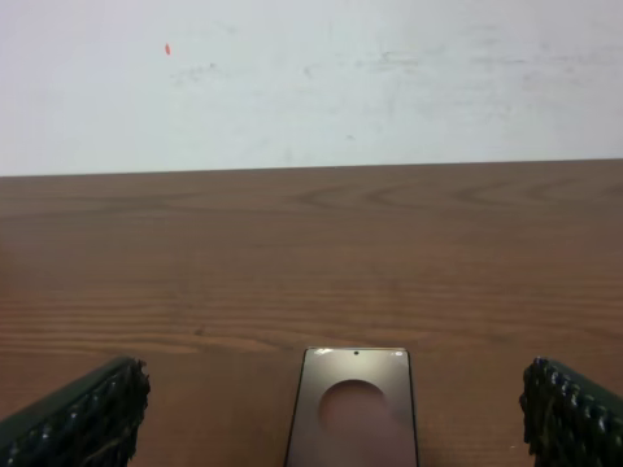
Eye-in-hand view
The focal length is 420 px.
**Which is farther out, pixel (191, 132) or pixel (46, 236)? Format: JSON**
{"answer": "pixel (191, 132)"}

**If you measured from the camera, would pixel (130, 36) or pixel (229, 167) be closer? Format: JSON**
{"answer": "pixel (130, 36)"}

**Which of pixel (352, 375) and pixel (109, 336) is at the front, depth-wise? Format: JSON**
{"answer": "pixel (352, 375)"}

